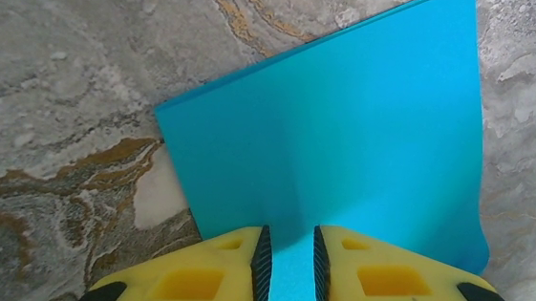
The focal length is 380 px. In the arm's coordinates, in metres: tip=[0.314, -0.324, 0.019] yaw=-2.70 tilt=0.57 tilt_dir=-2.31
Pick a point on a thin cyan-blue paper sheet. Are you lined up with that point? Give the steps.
Thin cyan-blue paper sheet: pixel (352, 130)
Going straight down, the gripper lands at: (284, 239)
Gap right in the image ~ 0.020 m
Gap up in the image ~ 0.027 m
Image right, in the arm's axes = (cos(yaw), sin(yaw)) = (cos(-2.70), sin(-2.70)) = (-0.904, -0.427)
Image up, in the arm's axes = (-sin(yaw), cos(yaw)) = (0.427, -0.904)
Move = gap right * image right + gap up * image up = 0.020 * (-0.904, -0.427) + 0.027 * (0.427, -0.904) = (-0.007, -0.033) m
New position = tip + move = (0.314, -0.324) + (-0.007, -0.033) = (0.307, -0.357) m
Distance to move = sqrt((-0.007)**2 + (-0.033)**2) = 0.034 m
Lined up (within 0.02 m)? 0.034 >= 0.02, so no
